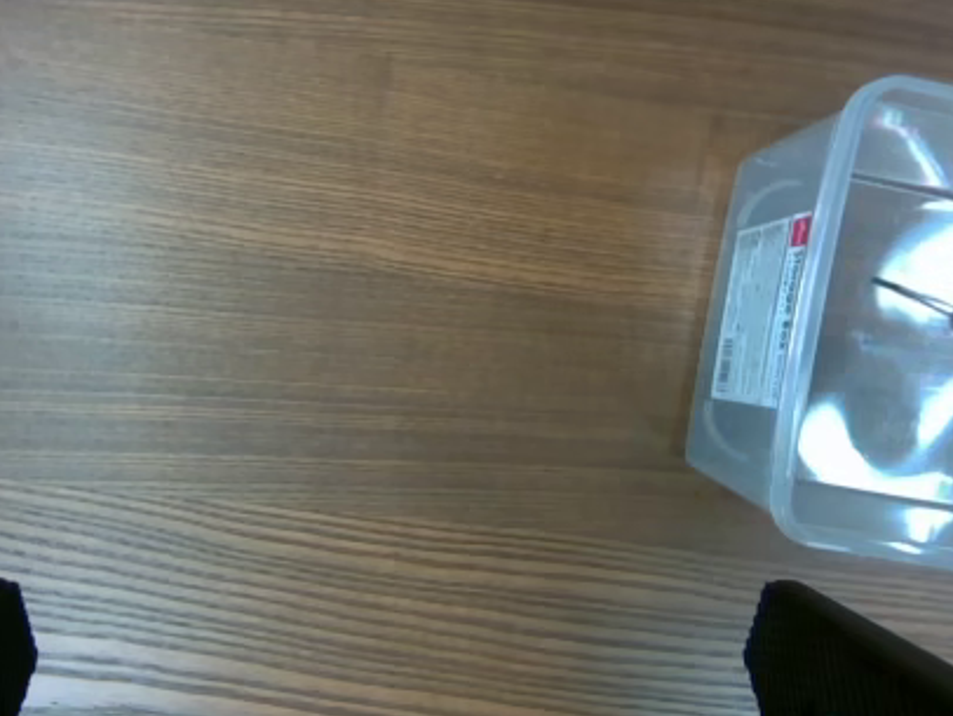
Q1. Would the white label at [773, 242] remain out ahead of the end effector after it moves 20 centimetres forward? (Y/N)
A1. Y.

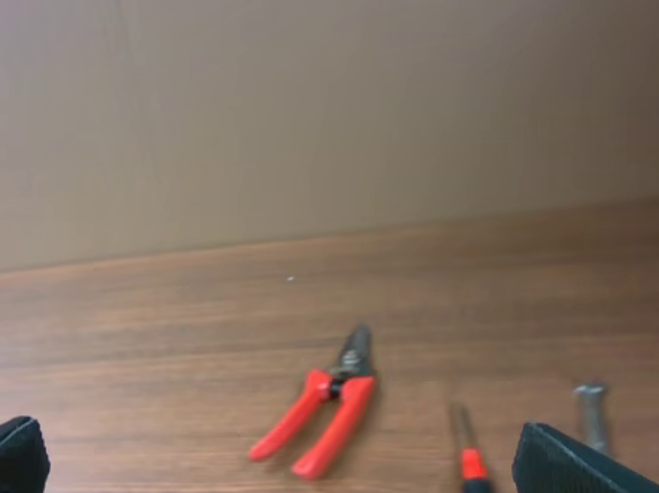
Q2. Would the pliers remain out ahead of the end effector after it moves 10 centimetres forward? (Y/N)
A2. Y.

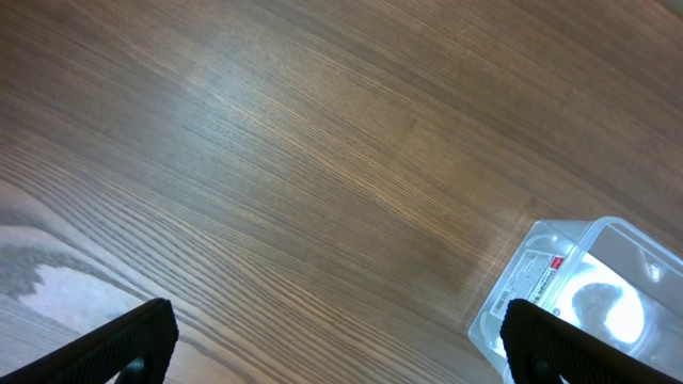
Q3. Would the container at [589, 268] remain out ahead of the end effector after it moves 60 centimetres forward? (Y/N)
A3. N.

